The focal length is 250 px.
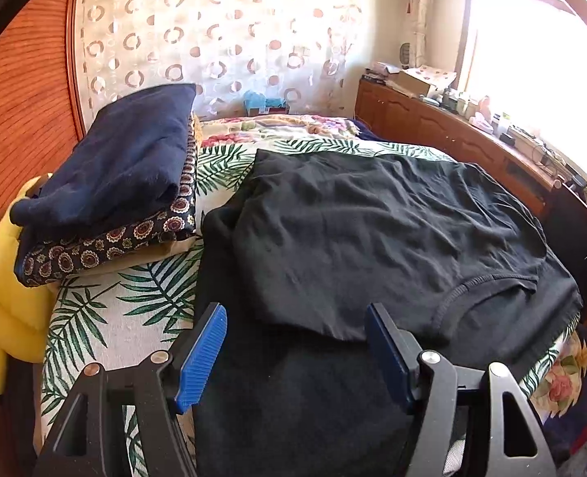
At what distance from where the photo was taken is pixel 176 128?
217mm

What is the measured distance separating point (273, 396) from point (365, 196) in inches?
7.87

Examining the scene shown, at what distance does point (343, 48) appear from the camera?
166.4 centimetres

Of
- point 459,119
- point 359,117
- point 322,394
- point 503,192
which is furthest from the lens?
point 359,117

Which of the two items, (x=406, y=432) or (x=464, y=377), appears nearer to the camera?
(x=464, y=377)

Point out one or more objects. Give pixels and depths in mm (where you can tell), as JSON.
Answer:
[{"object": "bed", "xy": [96, 317], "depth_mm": 147}, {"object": "yellow pillow", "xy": [11, 293]}, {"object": "black shirt", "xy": [363, 232], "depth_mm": 223}]

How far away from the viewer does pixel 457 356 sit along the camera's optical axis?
14.6 centimetres

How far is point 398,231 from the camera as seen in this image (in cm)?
23.2

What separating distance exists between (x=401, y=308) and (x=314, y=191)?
13.4cm

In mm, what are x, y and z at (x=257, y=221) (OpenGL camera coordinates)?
(-29, 14, -205)

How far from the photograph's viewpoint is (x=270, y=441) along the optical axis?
0.10 m

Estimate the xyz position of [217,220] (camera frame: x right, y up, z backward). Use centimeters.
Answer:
(-6.6, 1.6, -21.4)

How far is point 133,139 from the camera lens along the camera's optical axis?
0.19m

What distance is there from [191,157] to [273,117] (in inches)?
46.27

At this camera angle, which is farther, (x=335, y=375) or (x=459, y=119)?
(x=459, y=119)

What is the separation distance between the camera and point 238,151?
36.3 centimetres

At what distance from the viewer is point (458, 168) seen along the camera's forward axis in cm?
38.5

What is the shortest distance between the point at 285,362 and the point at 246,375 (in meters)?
0.03
